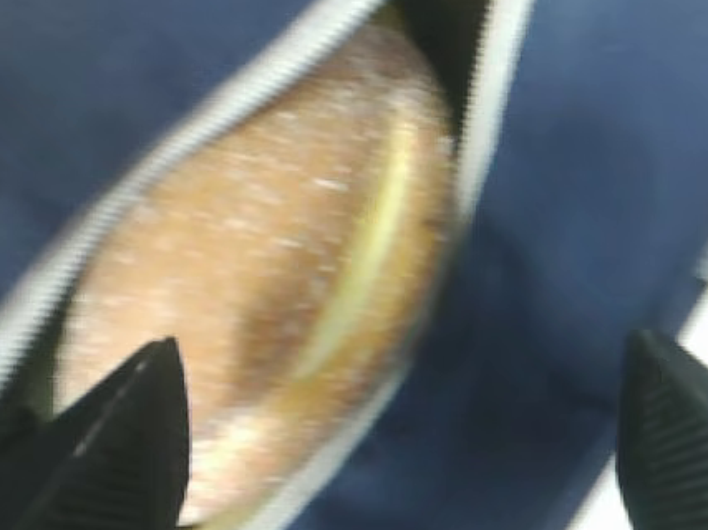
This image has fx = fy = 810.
Prompt: sideways and vertical correction to aim the gripper at the bag near (612,72)? Give it in millimeters. No need to be exact.
Response: Right: 39 millimetres; up: 37 millimetres.

Prompt: Along the approach direction, how far must the gripper still advance to reach the bag near (612,72)? Give it in millimeters. No need to be exact.
Response: 42 millimetres.

